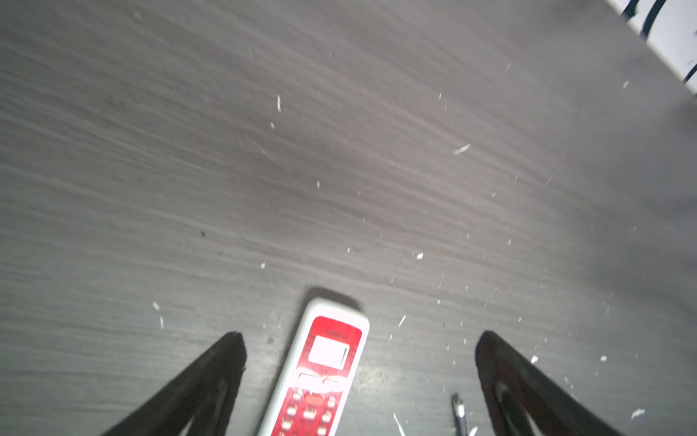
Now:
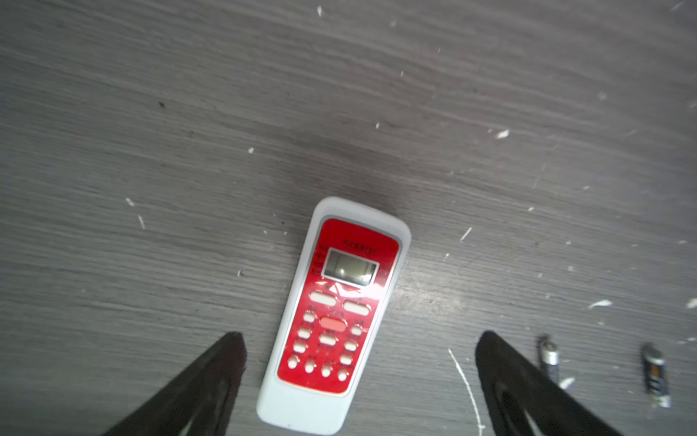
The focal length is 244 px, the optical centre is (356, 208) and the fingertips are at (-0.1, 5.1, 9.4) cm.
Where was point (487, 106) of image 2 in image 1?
[410, 240]
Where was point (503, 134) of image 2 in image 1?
[420, 255]
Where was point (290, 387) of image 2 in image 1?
out of view
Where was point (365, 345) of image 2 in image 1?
[337, 415]
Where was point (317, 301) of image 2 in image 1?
[303, 381]
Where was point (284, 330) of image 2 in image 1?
[276, 407]
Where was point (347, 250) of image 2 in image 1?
[328, 338]
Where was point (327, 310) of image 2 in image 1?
[310, 388]
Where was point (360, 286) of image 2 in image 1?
[335, 366]
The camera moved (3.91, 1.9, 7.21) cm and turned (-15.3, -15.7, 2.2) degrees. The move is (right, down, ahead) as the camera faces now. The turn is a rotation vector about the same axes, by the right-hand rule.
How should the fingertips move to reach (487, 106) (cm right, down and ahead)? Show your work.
Match in image 1: (410, 240)
Lens distortion: small, but non-square pixels can throw off triangulation
Estimated depth ≈ 13.6 cm
Right of the camera ≈ 7.3 cm
Down from the camera ≈ -5.3 cm
From the fingertips = (right, down, depth) - fingertips = (7.3, -5.3, 13.6) - (-0.1, 5.1, 9.4) = (7.4, -10.4, 4.2) cm
Is that point where the fingertips would close? no
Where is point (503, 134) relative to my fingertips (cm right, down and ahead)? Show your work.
Match in image 1: (420, 255)
Lens distortion: small, but non-square pixels can throw off triangulation
Estimated depth ≈ 14.0 cm
Right of the camera ≈ 8.4 cm
Down from the camera ≈ -3.9 cm
From the fingertips = (right, down, depth) - fingertips = (8.4, -3.9, 14.0) - (-0.1, 5.1, 9.4) = (8.5, -9.0, 4.6) cm
Is that point where the fingertips would close? no
